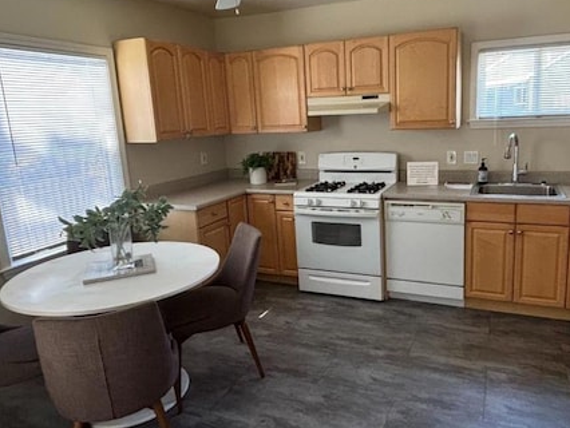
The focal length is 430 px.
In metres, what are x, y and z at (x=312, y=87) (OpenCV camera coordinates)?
(0.26, -1.14, 3.81)

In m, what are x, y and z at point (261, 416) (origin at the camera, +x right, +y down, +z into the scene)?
(-0.11, 1.07, 2.35)

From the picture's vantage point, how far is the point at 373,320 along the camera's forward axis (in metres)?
3.25

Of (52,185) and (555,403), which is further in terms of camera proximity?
(52,185)

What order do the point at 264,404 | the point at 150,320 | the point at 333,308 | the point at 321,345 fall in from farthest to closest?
the point at 333,308, the point at 321,345, the point at 264,404, the point at 150,320

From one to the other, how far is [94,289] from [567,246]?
2.93 meters

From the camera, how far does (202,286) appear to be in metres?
2.87

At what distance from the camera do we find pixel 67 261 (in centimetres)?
269

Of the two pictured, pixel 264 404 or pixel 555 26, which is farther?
pixel 555 26

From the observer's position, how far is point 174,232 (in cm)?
367

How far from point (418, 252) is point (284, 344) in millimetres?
1246

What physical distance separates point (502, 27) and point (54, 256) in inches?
149

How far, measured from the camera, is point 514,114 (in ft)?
10.8

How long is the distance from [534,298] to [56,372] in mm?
2933

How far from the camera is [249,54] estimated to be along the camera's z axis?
4.05 metres

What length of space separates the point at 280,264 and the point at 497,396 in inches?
86.7

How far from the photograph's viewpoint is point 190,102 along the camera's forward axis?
152 inches

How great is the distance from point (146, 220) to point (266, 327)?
4.50 ft

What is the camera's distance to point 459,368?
2544 millimetres

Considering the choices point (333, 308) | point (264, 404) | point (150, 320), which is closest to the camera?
point (150, 320)

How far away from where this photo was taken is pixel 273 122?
161 inches

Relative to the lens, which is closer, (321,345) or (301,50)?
(321,345)

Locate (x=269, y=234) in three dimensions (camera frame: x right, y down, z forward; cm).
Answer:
(-12, 19, 404)
